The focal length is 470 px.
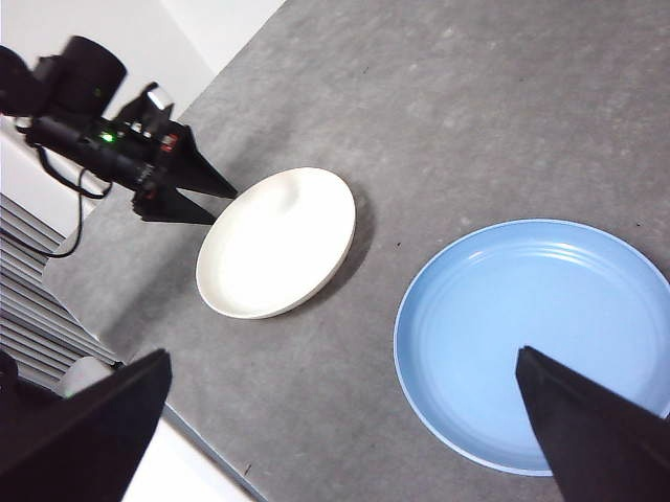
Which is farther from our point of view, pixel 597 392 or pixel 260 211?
pixel 260 211

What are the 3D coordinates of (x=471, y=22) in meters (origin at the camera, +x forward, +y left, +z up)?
(0.625, -0.169, 0.300)

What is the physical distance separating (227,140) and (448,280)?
45.2 cm

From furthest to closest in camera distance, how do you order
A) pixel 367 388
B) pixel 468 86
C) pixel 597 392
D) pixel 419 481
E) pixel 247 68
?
pixel 247 68
pixel 468 86
pixel 367 388
pixel 419 481
pixel 597 392

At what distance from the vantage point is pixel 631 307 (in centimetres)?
33.9

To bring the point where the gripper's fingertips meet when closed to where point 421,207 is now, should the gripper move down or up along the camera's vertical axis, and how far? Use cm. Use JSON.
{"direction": "up", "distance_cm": 7.3}

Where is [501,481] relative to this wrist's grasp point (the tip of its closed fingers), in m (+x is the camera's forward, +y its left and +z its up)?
(0.197, -0.106, -0.127)

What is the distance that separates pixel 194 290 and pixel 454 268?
31.5 centimetres

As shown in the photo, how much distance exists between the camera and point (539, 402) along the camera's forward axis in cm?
10.9

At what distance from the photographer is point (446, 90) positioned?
57.1cm

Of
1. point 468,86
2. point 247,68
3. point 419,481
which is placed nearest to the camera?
point 419,481

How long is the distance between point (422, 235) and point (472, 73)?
0.774 feet

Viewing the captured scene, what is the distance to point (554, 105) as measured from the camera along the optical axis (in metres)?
0.48

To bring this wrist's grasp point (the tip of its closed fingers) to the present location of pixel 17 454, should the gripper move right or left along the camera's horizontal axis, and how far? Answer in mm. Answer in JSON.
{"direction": "left", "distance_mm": 53}

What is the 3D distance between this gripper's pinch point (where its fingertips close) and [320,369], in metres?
0.31

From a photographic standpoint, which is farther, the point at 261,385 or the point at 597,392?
the point at 261,385

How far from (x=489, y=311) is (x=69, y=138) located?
403mm

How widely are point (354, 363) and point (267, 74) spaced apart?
1.806 feet

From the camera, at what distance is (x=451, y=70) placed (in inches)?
23.10

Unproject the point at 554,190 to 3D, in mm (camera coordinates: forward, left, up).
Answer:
(428, -190, 53)

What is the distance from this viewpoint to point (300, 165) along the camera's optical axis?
0.61 metres

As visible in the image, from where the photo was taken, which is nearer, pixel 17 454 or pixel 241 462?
pixel 17 454

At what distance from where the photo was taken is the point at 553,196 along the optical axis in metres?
0.42

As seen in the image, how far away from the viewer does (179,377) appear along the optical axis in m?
0.49

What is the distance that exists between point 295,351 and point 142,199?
22.0 centimetres

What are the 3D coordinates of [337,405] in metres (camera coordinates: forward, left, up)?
(0.400, 0.005, -0.132)

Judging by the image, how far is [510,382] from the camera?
348 millimetres
